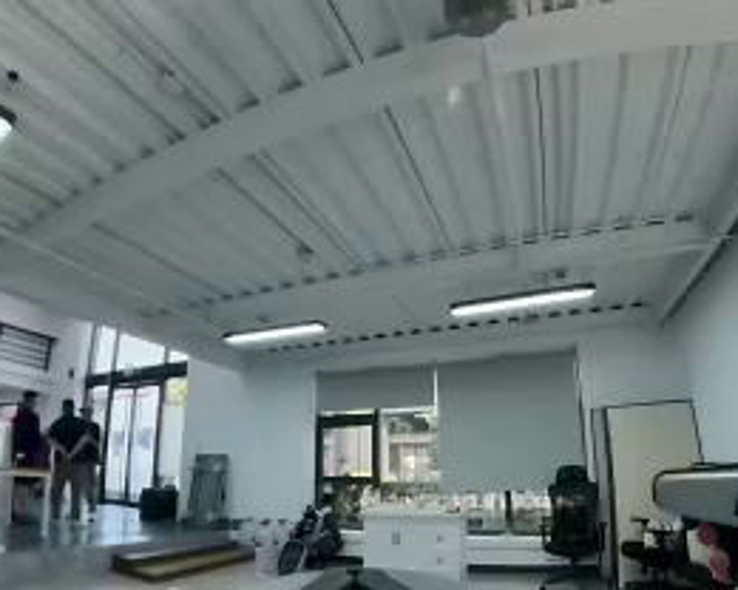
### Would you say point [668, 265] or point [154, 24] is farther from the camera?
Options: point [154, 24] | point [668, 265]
point [668, 265]

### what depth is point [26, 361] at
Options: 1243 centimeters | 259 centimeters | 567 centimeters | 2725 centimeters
567 centimeters

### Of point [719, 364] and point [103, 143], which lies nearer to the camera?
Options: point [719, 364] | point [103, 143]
point [103, 143]

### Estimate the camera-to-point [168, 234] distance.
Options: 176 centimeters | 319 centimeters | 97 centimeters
319 centimeters

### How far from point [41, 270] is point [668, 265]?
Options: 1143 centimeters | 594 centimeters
594 centimeters

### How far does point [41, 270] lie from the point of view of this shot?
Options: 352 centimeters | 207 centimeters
352 centimeters

